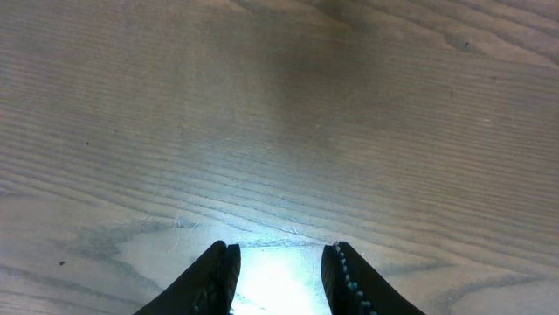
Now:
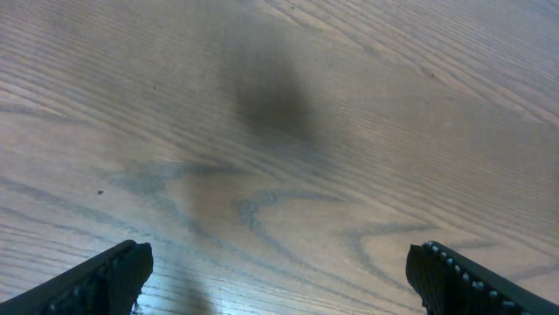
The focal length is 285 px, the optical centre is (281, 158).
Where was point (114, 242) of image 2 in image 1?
[86, 307]
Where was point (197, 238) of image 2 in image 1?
hidden
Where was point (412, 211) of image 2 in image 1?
[416, 248]
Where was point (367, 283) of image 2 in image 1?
out of view
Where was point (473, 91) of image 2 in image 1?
[539, 56]
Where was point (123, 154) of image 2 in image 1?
[73, 222]
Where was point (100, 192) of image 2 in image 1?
[61, 263]
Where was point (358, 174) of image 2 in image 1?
[341, 211]
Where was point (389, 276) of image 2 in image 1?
out of view
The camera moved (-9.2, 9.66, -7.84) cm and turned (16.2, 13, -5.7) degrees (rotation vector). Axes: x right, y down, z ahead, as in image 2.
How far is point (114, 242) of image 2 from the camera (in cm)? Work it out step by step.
Same point in image 1: (86, 307)
Lens distortion: small
Corrected for the turn = (86, 307) rotated by (-16.2, -13, 5.7) degrees = (-133, 458)
Shift in x = -133 − 114 = -247 px
Pixels from centre = -133 − 281 = -414 px
Depth = (focal length × move right − pixels from centre × move ahead) ÷ shift = (285 × (-9.2) − (-414) × (-7.84)) ÷ (-247) = (-2622 − 3245.76) ÷ (-247) = -5867.76 ÷ (-247) = 23.8 cm
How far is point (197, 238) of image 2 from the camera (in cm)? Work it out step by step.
Same point in image 1: hidden, so can't triangulate
Depth by eye ≈ 25.0 cm
